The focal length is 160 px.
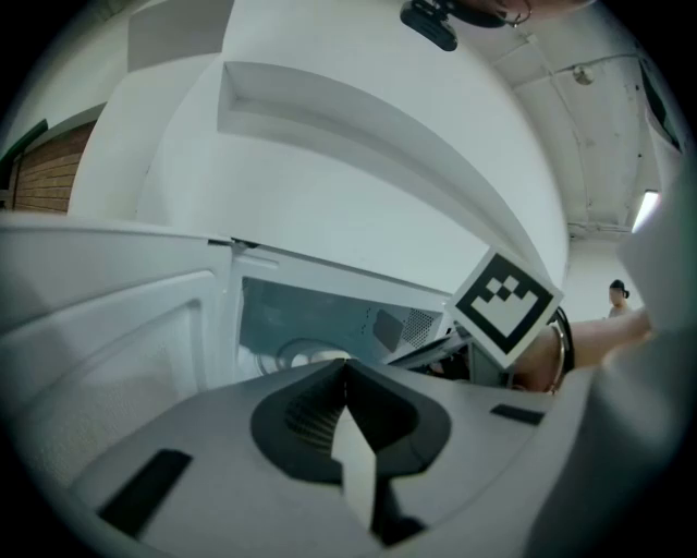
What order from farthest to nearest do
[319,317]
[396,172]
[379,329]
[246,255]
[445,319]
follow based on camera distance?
[396,172] → [319,317] → [379,329] → [445,319] → [246,255]

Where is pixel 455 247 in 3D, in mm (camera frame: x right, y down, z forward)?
(482, -142, 655)

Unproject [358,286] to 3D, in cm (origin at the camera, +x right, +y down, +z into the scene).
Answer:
(1.1, 0.7, 17.5)

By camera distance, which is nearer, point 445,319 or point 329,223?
point 445,319

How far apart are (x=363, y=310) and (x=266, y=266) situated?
1.168ft

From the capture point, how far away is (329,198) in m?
0.461

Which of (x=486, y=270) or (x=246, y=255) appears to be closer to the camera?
(x=486, y=270)

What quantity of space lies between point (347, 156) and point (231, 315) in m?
0.540

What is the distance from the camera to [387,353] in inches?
13.14

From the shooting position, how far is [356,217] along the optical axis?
1.629 feet

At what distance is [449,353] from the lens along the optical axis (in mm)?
119

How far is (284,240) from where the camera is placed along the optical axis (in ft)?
1.459

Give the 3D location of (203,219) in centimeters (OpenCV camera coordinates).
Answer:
(-40.8, -16.9, 35.9)

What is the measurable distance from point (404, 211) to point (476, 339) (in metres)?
0.542

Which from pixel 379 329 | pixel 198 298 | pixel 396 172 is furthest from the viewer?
pixel 396 172

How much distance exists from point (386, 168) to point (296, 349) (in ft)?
1.995

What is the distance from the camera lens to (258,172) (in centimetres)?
38.4

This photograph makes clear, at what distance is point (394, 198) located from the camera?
52.5cm

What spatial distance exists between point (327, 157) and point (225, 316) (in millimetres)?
511

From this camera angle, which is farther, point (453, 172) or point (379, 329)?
point (453, 172)

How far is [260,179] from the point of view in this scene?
15.38 inches

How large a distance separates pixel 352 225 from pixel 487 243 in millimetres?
792

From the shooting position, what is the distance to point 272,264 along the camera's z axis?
142 mm
